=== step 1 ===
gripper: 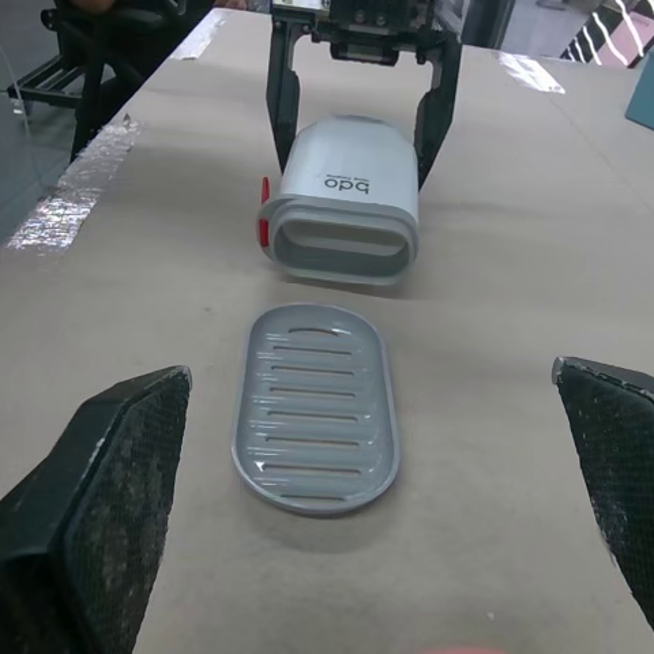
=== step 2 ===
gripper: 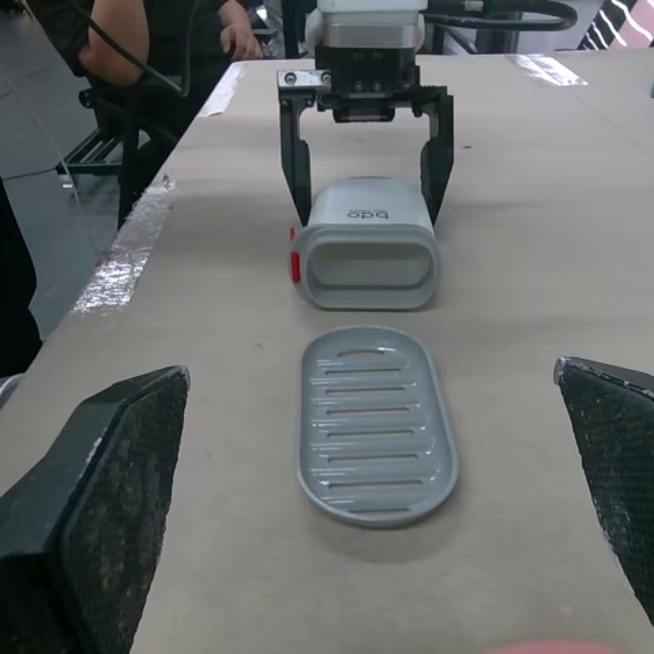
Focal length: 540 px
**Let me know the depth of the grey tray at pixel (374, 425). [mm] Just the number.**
197

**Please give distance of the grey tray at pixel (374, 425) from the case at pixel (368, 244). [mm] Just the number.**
87

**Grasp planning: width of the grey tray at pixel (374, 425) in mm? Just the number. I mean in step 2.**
56

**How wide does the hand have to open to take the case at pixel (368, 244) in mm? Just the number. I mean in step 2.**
66

